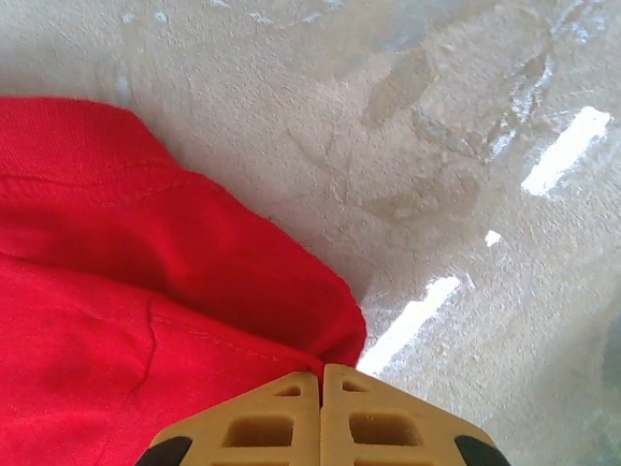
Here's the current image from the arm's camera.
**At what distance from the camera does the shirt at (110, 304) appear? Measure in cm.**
10.9cm

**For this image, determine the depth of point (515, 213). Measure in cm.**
9.7cm

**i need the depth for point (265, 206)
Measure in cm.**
10.7cm

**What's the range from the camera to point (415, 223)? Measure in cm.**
10.2cm

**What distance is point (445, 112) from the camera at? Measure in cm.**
9.2cm

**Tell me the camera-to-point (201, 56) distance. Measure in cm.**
9.7cm

